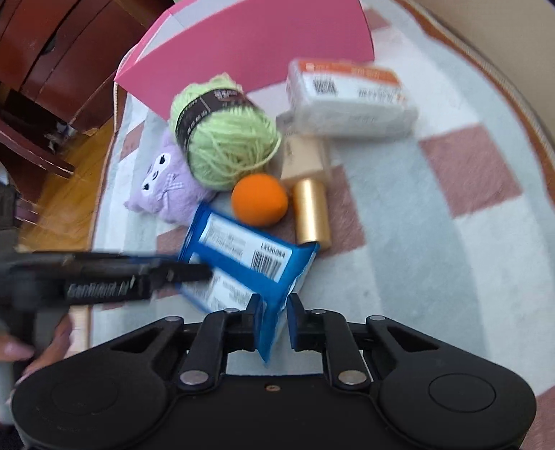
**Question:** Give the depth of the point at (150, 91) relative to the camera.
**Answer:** Approximately 26.3 centimeters.

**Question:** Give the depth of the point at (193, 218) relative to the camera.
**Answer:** Approximately 21.5 centimeters.

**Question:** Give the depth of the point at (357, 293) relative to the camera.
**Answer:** Approximately 15.3 centimeters.

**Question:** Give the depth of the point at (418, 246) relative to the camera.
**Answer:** Approximately 14.5 centimeters.

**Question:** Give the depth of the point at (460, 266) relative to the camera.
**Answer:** Approximately 12.9 centimeters.

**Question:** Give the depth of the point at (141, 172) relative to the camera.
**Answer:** Approximately 31.6 centimeters.

